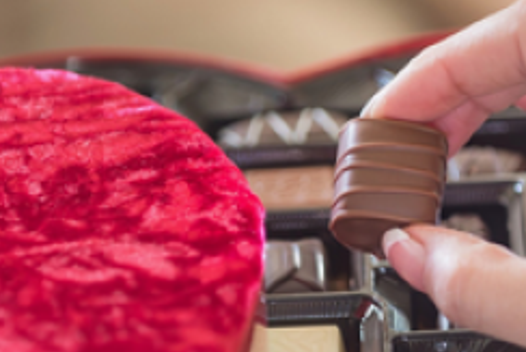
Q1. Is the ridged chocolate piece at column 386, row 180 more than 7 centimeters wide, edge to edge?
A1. no

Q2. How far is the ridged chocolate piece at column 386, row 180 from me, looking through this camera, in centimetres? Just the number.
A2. 27.2

